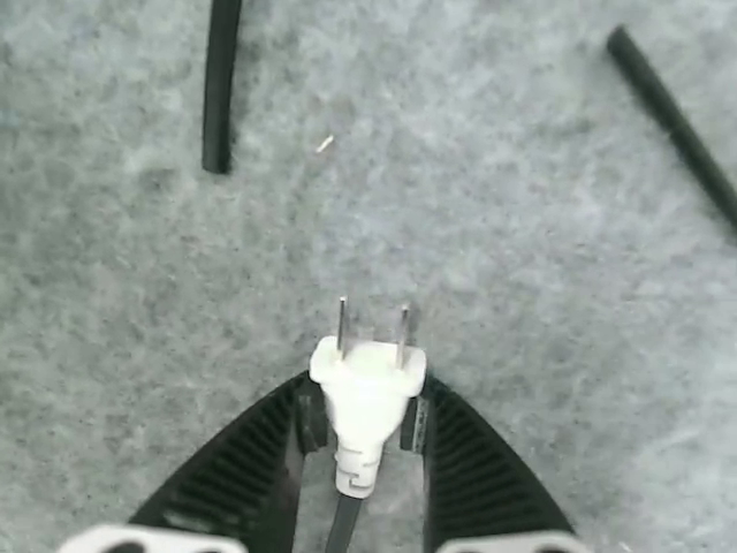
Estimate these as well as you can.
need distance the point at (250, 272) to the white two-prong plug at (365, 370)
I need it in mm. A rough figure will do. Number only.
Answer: 34
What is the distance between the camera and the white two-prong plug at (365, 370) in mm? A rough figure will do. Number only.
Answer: 110
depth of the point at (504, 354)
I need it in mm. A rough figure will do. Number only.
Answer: 118
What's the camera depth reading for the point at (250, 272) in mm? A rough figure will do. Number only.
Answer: 115
